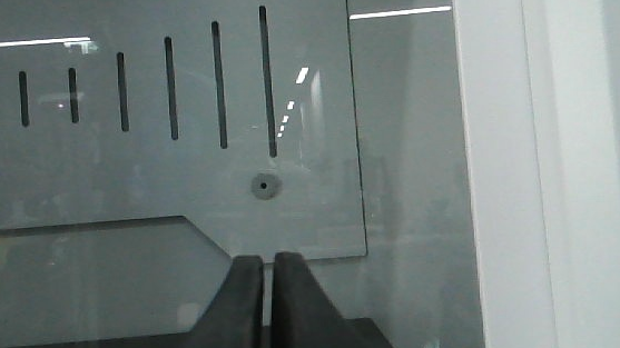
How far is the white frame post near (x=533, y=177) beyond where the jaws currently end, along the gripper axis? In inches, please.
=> 7.5 in
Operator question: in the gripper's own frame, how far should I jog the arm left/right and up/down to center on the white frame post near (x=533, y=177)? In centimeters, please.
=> 15.6 cm to the right, 5.4 cm down
